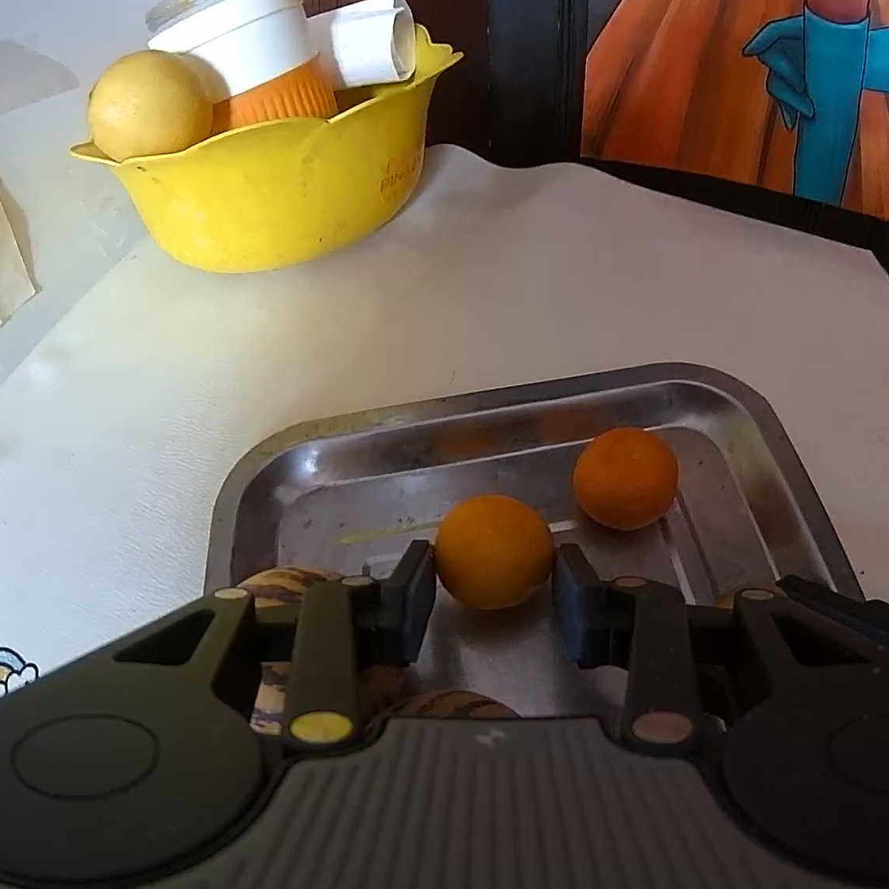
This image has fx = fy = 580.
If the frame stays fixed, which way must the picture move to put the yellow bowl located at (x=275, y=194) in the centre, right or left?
right

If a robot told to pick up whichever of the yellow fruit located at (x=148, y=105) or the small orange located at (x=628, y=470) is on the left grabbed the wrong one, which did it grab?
the small orange

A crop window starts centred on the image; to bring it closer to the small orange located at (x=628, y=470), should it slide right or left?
right

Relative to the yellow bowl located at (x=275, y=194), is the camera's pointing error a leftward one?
no

